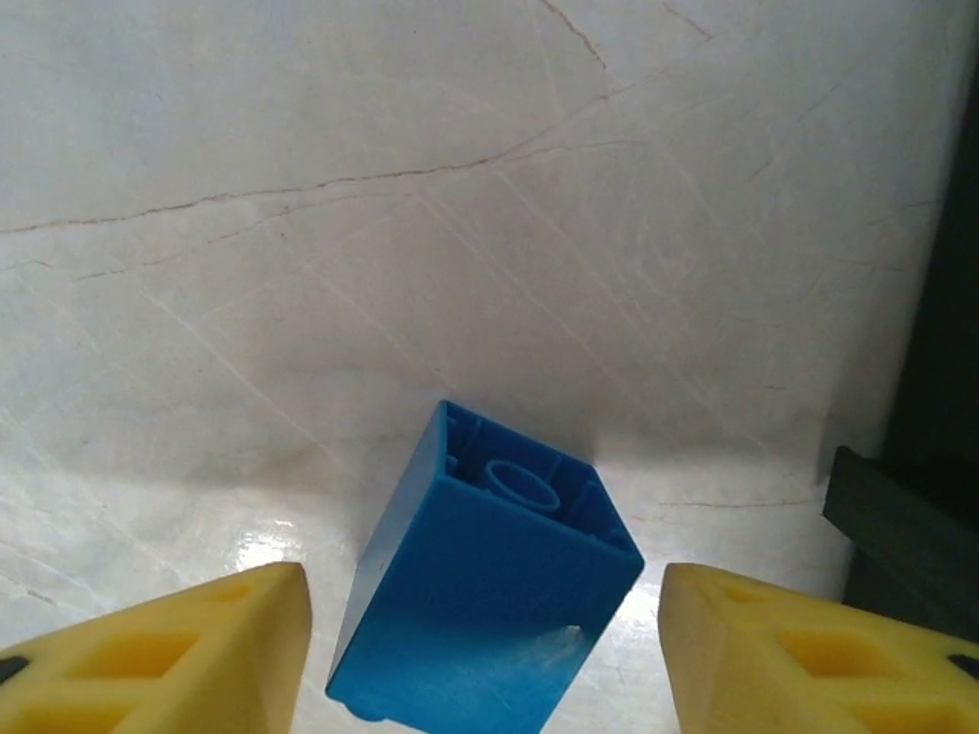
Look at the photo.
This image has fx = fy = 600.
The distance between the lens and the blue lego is eight centimetres.
